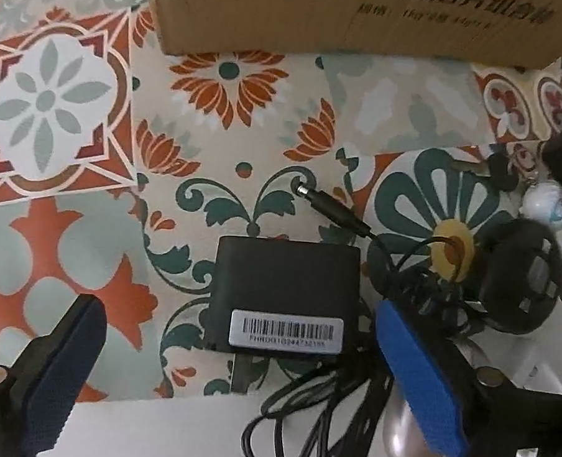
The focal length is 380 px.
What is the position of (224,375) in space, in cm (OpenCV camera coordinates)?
(-2.2, 6.1, 14.8)

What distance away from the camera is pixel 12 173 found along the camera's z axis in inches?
5.72

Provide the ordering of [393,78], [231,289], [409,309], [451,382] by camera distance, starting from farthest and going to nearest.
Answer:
[393,78]
[231,289]
[409,309]
[451,382]

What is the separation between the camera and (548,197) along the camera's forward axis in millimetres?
156

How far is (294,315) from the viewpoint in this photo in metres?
0.125

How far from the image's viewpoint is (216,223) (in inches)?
6.14

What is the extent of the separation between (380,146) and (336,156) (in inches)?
0.91

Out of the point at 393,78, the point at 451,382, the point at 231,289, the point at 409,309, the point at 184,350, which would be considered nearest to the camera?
the point at 451,382

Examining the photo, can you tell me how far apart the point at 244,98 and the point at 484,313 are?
0.479 feet

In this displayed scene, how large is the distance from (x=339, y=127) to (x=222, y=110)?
0.054m

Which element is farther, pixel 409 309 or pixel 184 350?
pixel 184 350

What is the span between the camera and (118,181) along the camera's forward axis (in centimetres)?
15.2

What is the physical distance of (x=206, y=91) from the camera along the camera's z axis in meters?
0.163

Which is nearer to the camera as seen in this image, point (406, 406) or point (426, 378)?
point (426, 378)

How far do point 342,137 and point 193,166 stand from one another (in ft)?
0.225

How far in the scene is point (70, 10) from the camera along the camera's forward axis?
0.159 meters

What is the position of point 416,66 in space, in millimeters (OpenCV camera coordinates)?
(74, -84, 181)

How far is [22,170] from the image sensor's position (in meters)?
0.146

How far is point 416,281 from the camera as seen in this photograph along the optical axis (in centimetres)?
16.4

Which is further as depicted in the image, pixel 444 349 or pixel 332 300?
pixel 332 300

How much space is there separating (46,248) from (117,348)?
5.3cm

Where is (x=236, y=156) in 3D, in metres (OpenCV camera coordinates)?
(-0.019, -0.031, 0.161)

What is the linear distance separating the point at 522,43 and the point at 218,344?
0.683ft
